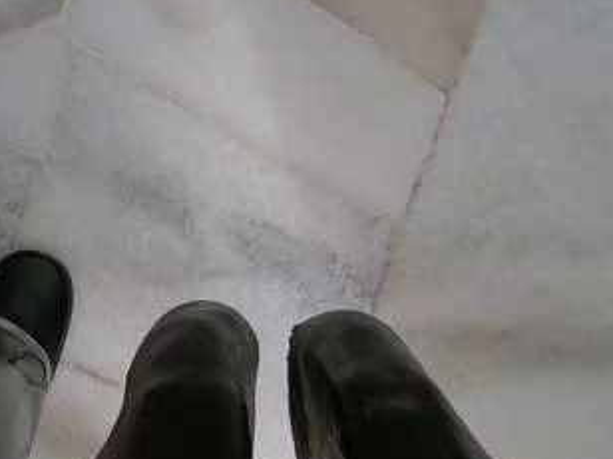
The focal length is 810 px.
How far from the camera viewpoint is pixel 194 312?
0.092 metres

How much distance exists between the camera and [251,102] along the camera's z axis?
0.647 meters

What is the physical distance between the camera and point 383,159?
2.207 ft

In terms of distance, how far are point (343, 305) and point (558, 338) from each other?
199 millimetres

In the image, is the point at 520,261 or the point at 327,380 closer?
the point at 327,380

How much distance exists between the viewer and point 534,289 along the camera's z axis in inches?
27.83

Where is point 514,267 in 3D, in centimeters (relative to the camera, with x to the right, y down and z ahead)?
(17.8, 3.4, 70.2)

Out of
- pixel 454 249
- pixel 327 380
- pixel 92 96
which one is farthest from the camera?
pixel 454 249

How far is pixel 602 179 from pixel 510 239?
98 millimetres

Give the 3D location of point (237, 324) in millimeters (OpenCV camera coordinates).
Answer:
(-8, 12, 95)

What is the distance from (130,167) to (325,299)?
0.193 metres

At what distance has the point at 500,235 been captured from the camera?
0.698 metres

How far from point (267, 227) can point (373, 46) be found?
171 millimetres

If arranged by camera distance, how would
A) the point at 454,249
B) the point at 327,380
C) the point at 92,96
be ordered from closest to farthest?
1. the point at 327,380
2. the point at 92,96
3. the point at 454,249

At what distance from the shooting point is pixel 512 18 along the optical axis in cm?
69.2

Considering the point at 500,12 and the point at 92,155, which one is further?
the point at 500,12

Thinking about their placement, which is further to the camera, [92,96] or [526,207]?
[526,207]

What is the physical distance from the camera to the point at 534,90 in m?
0.699

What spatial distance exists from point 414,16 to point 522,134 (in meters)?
0.135

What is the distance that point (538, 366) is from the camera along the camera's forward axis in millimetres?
711

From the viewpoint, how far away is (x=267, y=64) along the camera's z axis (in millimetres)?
649

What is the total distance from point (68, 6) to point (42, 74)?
0.182 ft

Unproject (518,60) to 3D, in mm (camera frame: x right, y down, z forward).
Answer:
(176, -141, 695)
